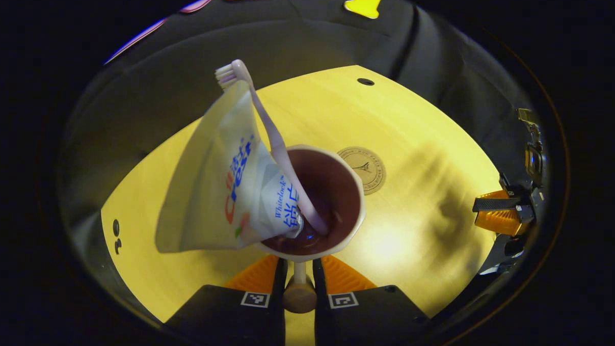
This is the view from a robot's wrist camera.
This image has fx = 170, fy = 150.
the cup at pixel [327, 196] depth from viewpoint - 12.6 centimeters.
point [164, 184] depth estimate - 21.7 centimeters.
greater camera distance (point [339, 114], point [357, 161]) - Point [339, 114].
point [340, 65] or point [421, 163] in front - Point [421, 163].
